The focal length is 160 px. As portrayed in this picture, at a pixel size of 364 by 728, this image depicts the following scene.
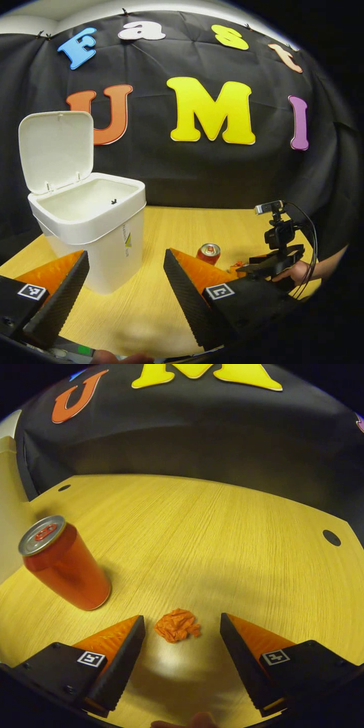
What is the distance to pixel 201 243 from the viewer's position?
1.726 feet

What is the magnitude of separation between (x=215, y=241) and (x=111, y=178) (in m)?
0.426

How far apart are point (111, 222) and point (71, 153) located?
0.213 meters

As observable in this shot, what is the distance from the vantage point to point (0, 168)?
1.238 feet

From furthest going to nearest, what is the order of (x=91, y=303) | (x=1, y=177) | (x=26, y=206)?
1. (x=26, y=206)
2. (x=1, y=177)
3. (x=91, y=303)

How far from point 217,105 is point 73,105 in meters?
0.593

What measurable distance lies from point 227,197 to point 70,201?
0.618 m

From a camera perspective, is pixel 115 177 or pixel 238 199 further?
pixel 238 199

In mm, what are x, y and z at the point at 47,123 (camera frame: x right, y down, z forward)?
(-242, -135, 207)

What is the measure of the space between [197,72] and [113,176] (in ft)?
1.844

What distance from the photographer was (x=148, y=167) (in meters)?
0.625

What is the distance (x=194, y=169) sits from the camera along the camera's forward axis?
2.103 feet

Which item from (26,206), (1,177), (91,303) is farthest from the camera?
(26,206)

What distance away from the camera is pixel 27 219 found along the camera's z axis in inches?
21.15

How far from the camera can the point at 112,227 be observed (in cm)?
21.6

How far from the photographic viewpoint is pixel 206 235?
0.570m

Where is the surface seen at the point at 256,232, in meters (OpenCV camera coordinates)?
(0.331, 0.226, 0.605)

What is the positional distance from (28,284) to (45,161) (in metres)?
0.290

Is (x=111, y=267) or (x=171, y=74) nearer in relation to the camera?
(x=111, y=267)

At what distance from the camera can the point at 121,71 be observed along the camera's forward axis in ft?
1.597

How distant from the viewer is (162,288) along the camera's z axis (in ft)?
1.060

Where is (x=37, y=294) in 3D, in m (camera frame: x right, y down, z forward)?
(-0.065, 0.067, 0.037)

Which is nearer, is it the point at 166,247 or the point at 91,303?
the point at 91,303
